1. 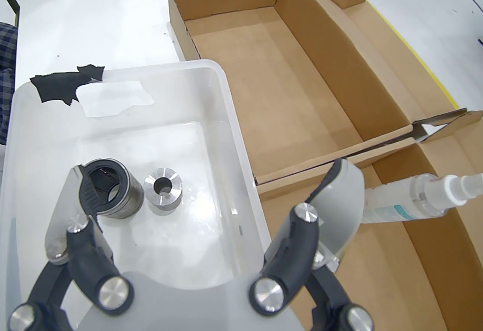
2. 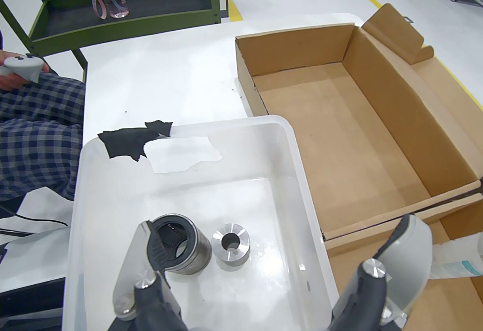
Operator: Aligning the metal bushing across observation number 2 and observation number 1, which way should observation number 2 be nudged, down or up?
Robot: up
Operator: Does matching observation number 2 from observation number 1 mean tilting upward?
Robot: yes
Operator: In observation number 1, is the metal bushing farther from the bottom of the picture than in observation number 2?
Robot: yes
